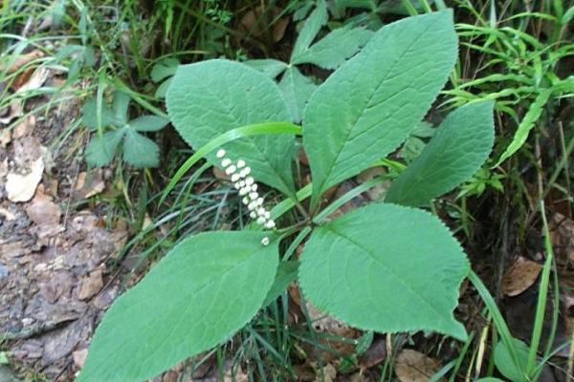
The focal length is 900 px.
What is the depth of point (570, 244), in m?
0.605
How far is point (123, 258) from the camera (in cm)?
77.5
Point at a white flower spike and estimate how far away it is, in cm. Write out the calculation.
Position in the image: (248, 191)
Edge pixels: (223, 149), (269, 242)
Size in the image = √((269 − 223)² + (242 − 149)²) = 104 px
Actual size ≈ 5.6 cm
Distance from the camera = focal length × actual size / size in the image = 900 × 5.6 / 104 = 48.5 cm
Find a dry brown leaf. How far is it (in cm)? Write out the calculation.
Position in the image: (520, 276)
Edge pixels: (504, 292), (537, 263)
Size in the image = √((537 − 504)² + (292 − 263)²) = 44 px
Actual size ≈ 3.0 cm
Distance from the camera = focal length × actual size / size in the image = 900 × 3.0 / 44 = 61.4 cm
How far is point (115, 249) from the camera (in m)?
0.784
